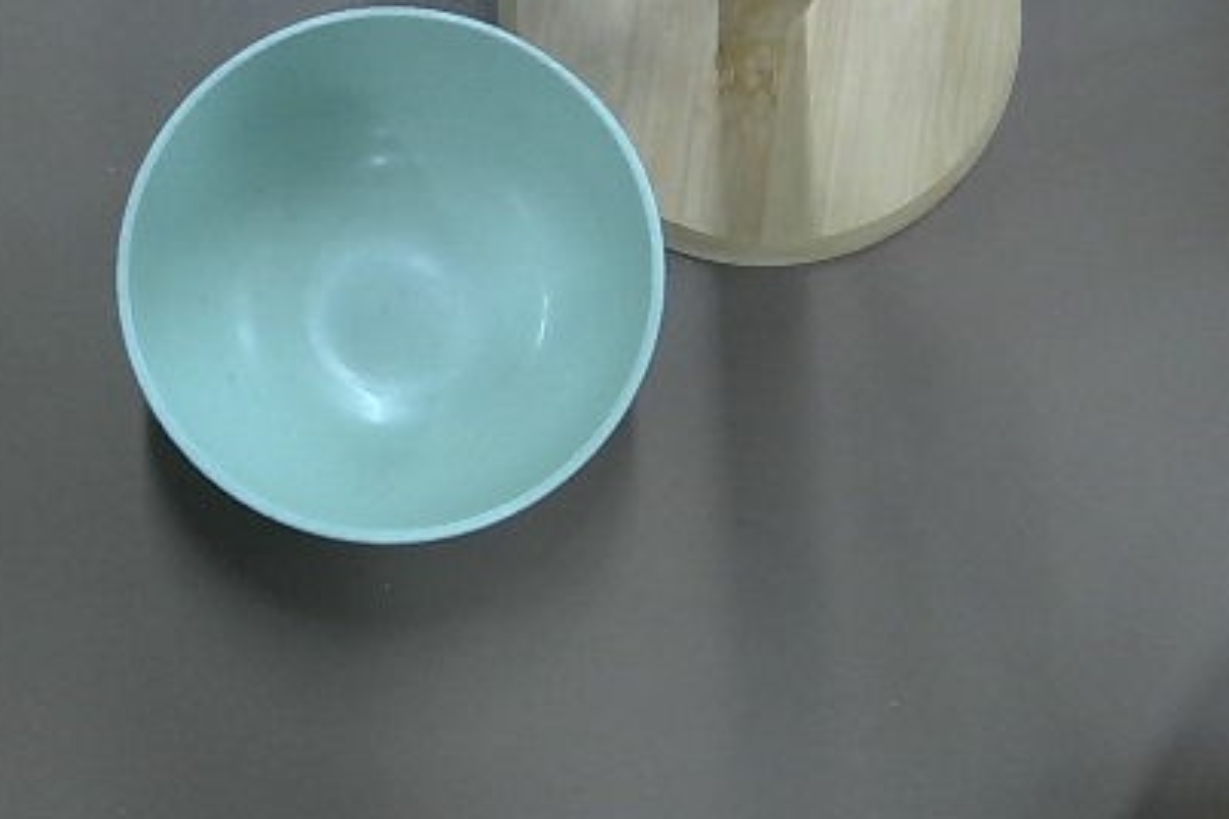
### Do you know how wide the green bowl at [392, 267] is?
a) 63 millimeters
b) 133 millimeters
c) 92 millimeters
b

